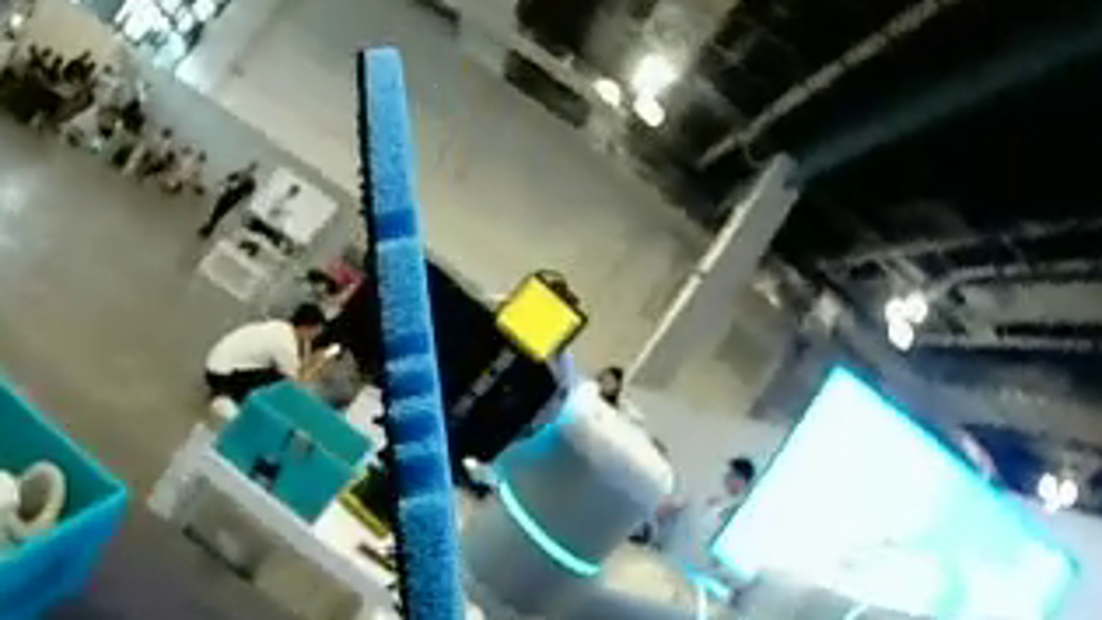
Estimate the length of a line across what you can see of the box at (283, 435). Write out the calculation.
Actual size ~ 28.3 cm
Opposite edges: (242, 404), (344, 483)
Size in pixels = sqrt((344 - 242)**2 + (483 - 404)**2) = 129 px
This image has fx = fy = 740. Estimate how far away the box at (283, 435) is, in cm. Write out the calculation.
Distance = focal length * actual size / size in pixels = 740 * 28.3 / 129 = 162.3 cm
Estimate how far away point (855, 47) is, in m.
5.491
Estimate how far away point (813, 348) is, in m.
7.706
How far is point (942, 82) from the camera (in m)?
4.765
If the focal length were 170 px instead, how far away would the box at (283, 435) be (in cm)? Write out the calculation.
Distance = focal length * actual size / size in pixels = 170 * 28.3 / 129 = 37.3 cm
